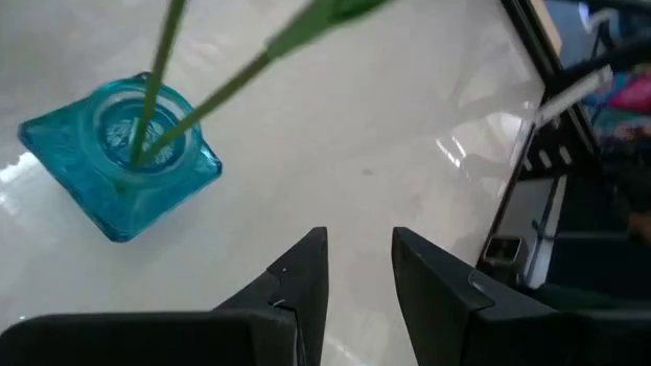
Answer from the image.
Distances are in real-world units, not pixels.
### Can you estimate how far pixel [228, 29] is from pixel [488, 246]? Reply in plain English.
The real-world distance between pixel [488, 246] and pixel [228, 29] is approximately 41.7 centimetres.

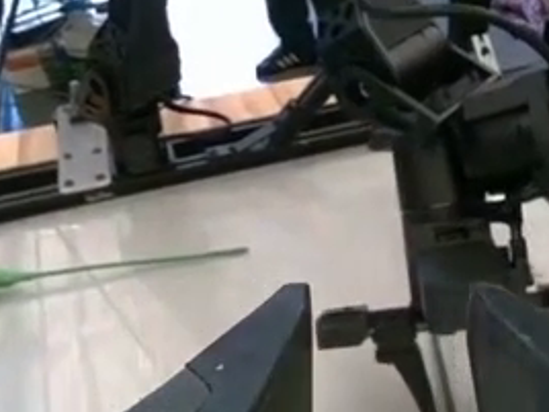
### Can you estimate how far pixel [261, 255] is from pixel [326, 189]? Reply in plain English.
The real-world distance between pixel [326, 189] and pixel [261, 255] is approximately 11.4 centimetres.

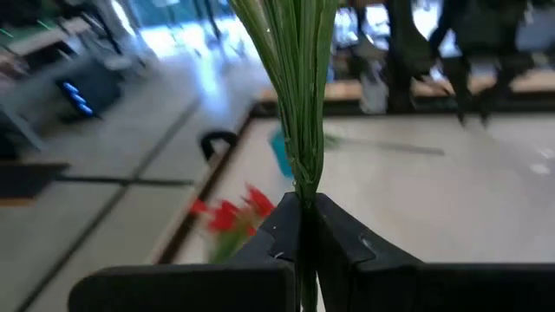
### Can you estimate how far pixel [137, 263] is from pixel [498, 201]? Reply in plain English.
The real-world distance between pixel [498, 201] and pixel [137, 263] is approximately 158.9 centimetres.

